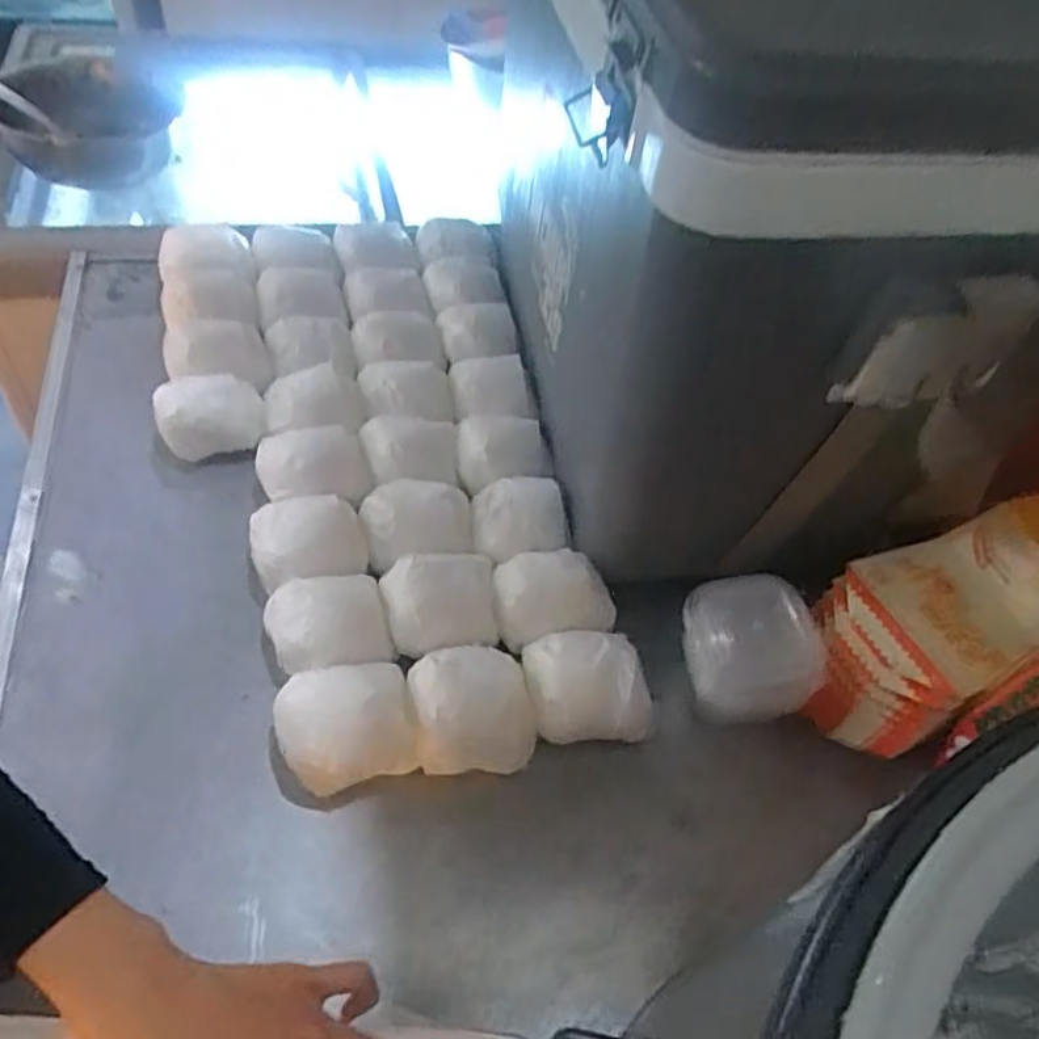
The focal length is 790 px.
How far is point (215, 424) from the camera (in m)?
0.623
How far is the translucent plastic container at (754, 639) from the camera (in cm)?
53.3
